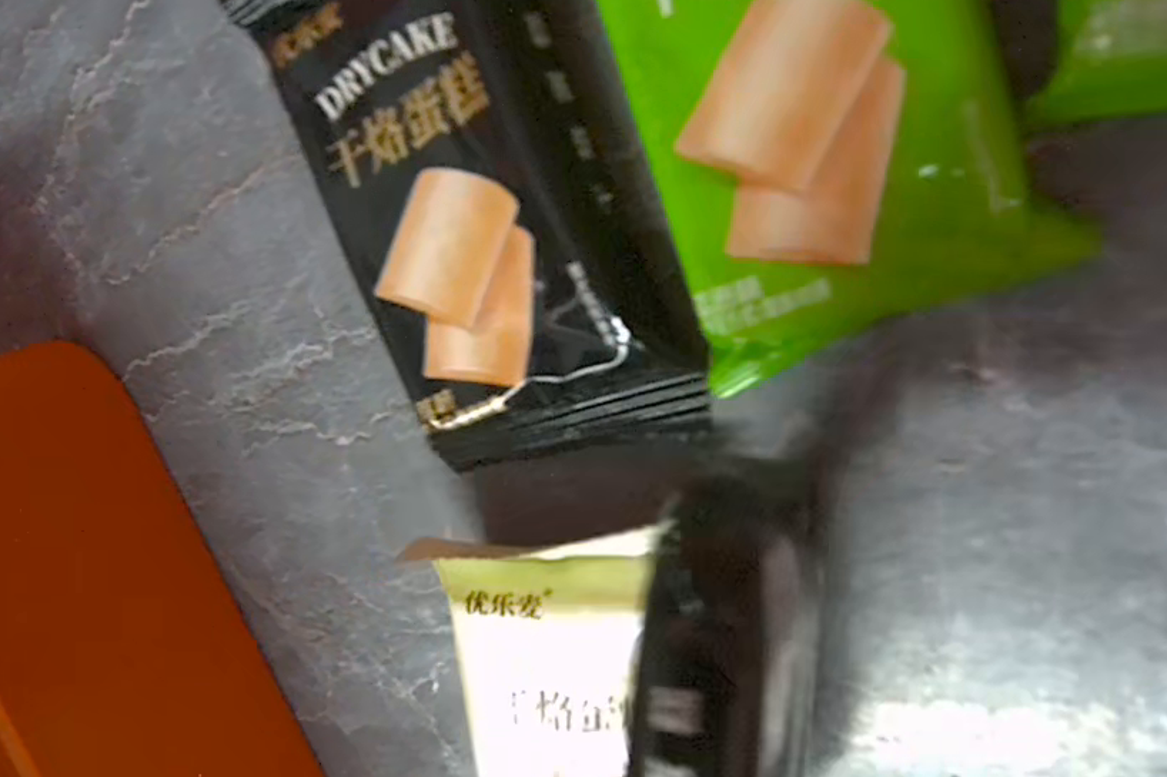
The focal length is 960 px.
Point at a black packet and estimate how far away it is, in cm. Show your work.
Position in the image: (388, 9)
Opposite edges: (327, 208), (594, 110)
Size in the image = √((594 − 327)² + (208 − 110)²) = 284 px
True size ≈ 4.5 cm
Distance = focal length × true size ÷ size in the image = 960 × 4.5 ÷ 284 = 15.2 cm
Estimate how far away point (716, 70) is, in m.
0.123
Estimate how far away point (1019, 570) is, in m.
0.136
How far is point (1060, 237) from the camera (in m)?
0.113
